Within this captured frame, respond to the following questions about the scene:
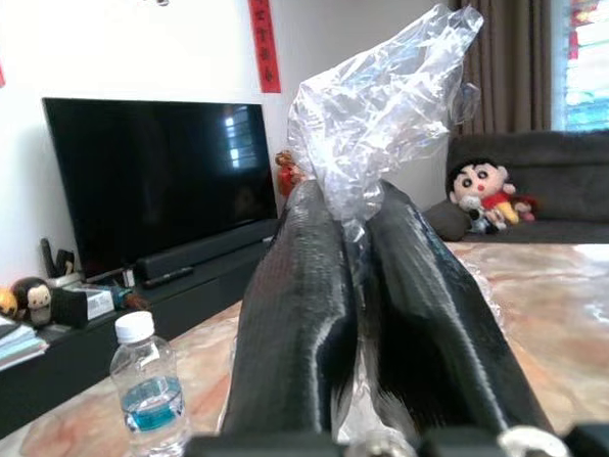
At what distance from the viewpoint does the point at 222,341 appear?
0.594 meters

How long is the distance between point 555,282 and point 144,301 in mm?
1098

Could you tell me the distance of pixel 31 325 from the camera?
3.942 ft

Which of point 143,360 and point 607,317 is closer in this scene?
point 143,360

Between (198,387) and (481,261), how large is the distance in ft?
1.786

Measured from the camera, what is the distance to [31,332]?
1003mm

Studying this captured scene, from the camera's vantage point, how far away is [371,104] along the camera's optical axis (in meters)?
0.084

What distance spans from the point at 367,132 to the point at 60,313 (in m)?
1.317

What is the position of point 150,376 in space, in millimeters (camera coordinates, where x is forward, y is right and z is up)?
(342, -129, -124)

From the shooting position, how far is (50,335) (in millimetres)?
1089

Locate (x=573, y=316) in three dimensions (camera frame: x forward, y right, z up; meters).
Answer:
(0.514, 0.336, -0.110)

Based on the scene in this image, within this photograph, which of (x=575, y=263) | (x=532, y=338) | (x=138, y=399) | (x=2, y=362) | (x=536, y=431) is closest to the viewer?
(x=536, y=431)

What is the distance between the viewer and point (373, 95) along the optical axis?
85 millimetres

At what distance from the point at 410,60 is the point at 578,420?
14.64 inches

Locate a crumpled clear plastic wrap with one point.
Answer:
(383, 102)

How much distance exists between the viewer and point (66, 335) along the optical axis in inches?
42.45

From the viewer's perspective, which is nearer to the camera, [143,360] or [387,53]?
[387,53]

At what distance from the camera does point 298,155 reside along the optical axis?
0.088m
